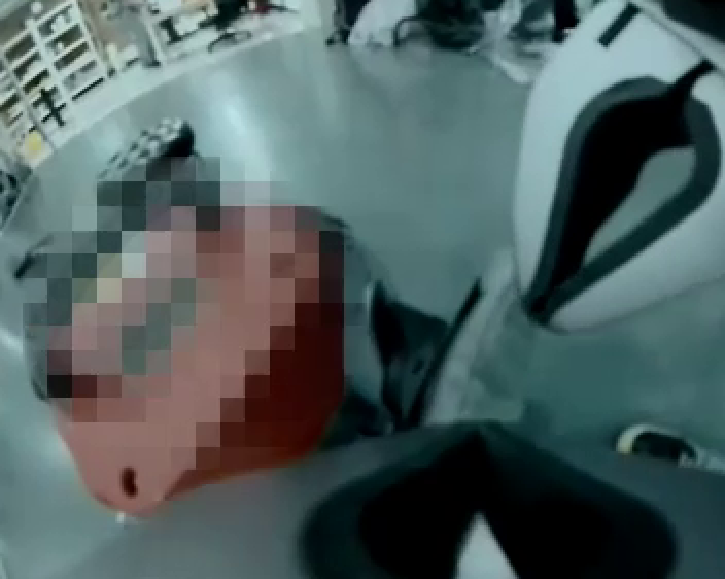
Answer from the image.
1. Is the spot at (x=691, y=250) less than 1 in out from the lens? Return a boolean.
False
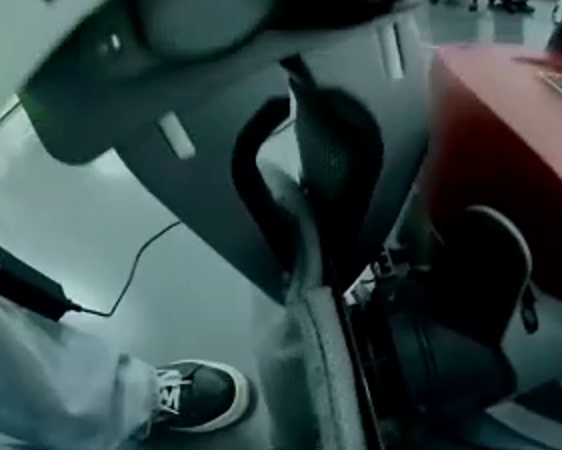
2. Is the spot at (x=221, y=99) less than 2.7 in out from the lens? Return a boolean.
False
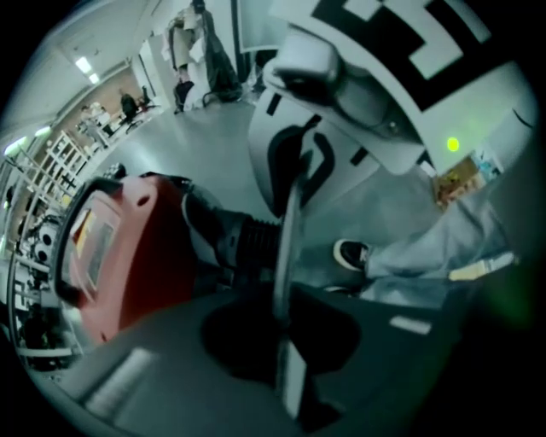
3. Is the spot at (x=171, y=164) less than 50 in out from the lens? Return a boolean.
True
